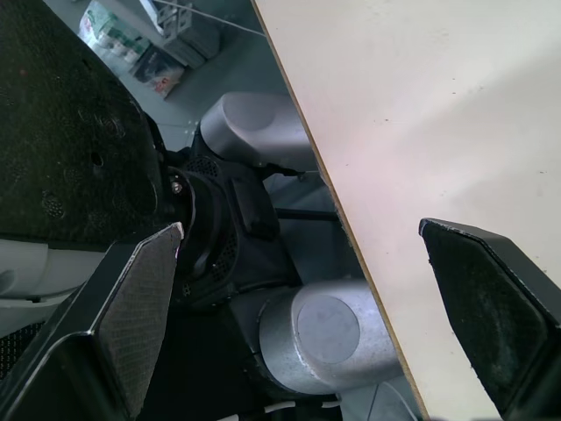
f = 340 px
Operator: What's the camera depth reading for the spot at (405, 173)?
Robot: The spot at (405, 173) lies at roughly 15.8 centimeters from the camera.
Operator: So how far is the spot at (369, 360) from the spot at (333, 89)?
Robot: In the real scene, the spot at (369, 360) and the spot at (333, 89) are separated by 21.0 centimeters, point to point.
Operator: how far apart the spot at (117, 402) and the spot at (207, 117)
Robot: Taking depth into account, the spot at (117, 402) and the spot at (207, 117) are 39.5 centimeters apart.
Operator: Please tell me the depth of the spot at (333, 89) as seen from the camera.
Robot: From the viewpoint of this photo, the spot at (333, 89) is 19.3 centimeters away.
Operator: Along the viewing direction, how far away is the spot at (432, 409)?
Robot: The distance from the camera to the spot at (432, 409) is 12.9 centimeters.
Operator: How far back from the lens is the spot at (507, 189)?
Robot: Looking through the camera, the spot at (507, 189) is about 13.3 centimeters away.
